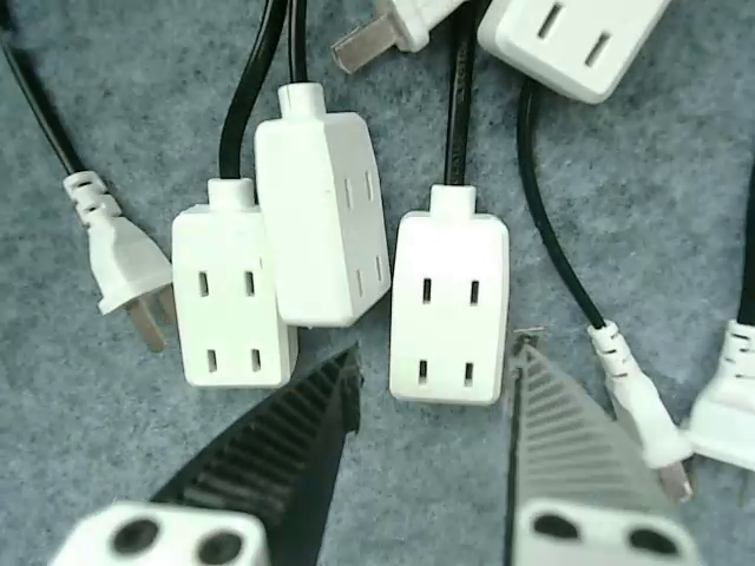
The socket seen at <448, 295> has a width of 3 cm.
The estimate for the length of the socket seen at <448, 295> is 6 cm.
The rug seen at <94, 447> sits 18 cm from the camera.
